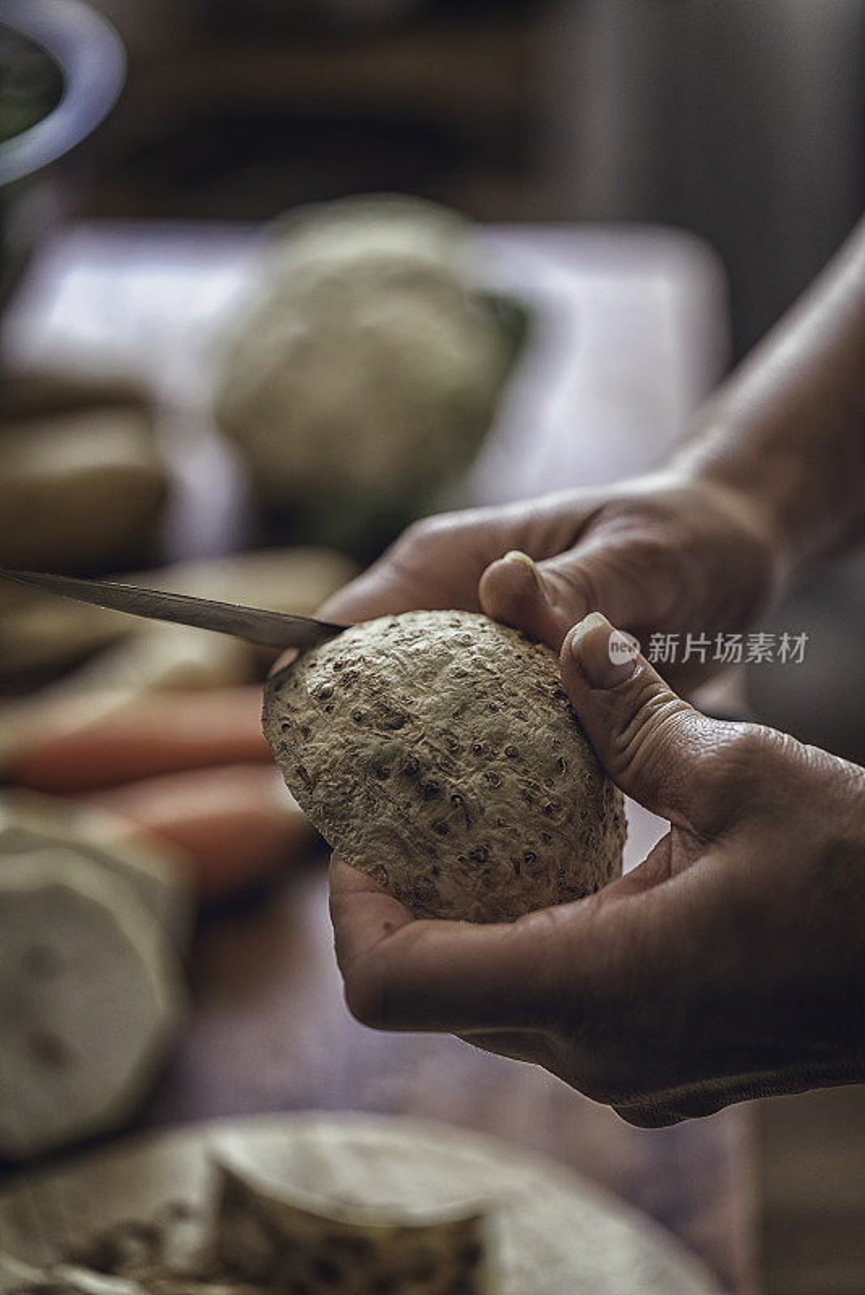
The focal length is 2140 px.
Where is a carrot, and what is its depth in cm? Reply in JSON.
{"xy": [217, 823], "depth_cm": 70.5}
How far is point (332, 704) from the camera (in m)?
0.38
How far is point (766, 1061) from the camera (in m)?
0.36
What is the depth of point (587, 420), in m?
0.98
